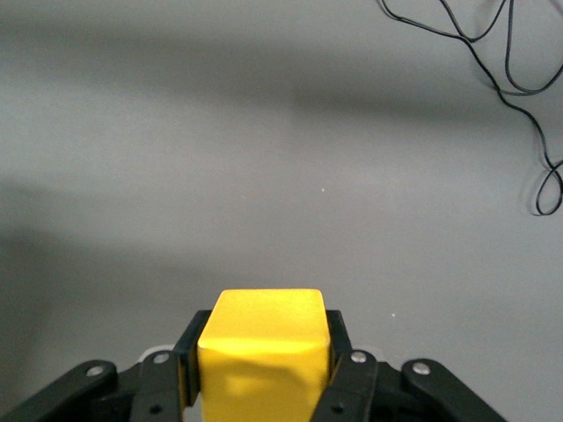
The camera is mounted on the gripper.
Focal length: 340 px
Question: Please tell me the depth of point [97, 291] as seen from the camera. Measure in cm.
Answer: 58.1 cm.

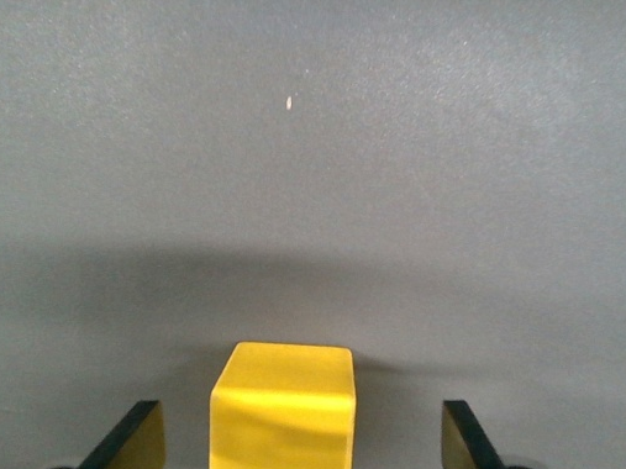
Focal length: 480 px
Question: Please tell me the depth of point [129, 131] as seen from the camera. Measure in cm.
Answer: 20.1 cm.

